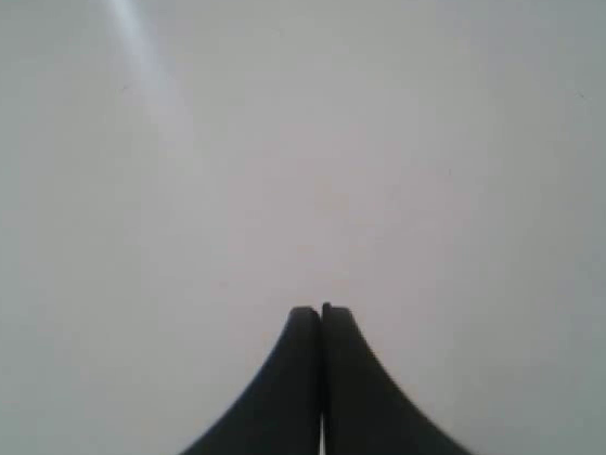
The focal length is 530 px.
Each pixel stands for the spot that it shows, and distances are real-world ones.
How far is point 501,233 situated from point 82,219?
256mm

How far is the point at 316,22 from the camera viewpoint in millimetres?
502

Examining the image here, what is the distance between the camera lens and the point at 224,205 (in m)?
0.34

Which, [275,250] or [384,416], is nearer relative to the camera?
[384,416]

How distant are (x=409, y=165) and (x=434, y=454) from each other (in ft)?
0.94

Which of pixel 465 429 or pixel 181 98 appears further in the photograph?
pixel 181 98

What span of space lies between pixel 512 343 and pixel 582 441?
0.153 ft

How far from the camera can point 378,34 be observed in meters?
0.47

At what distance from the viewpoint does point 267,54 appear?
18.52 inches

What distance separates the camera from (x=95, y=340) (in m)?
0.28

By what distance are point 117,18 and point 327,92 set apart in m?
0.29

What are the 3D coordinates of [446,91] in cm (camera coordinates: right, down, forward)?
(10.7, -10.1, 39.2)

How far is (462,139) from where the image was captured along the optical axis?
352 mm

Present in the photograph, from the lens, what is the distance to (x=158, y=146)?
39.3cm

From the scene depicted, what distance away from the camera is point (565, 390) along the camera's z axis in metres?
0.23

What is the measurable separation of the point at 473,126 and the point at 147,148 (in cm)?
23.3

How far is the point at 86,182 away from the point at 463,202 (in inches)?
9.95

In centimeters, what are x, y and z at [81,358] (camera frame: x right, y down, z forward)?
(-11.0, 6.5, 27.4)

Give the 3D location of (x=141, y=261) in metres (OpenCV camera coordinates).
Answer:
(-0.094, 0.020, 0.314)

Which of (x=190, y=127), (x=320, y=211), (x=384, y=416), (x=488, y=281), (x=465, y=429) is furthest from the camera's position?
(x=190, y=127)

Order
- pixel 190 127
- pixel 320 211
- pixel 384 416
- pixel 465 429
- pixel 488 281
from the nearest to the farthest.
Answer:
pixel 384 416 < pixel 465 429 < pixel 488 281 < pixel 320 211 < pixel 190 127

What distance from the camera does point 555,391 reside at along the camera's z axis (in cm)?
22.7

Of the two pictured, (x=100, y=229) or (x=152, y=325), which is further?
(x=100, y=229)
